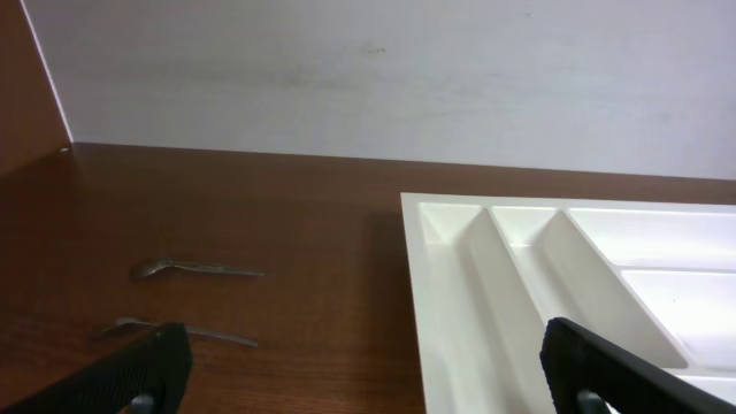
**Question:** How far in front of the tool tip does the thin metal utensil at (123, 321) sit along the tool axis, ignoring sideways offset (cm)? Just the number.
**Answer:** 16.6

**Question:** Can you see if the thin metal utensil at (123, 321) is left of the fingertips?
**Answer:** Yes.

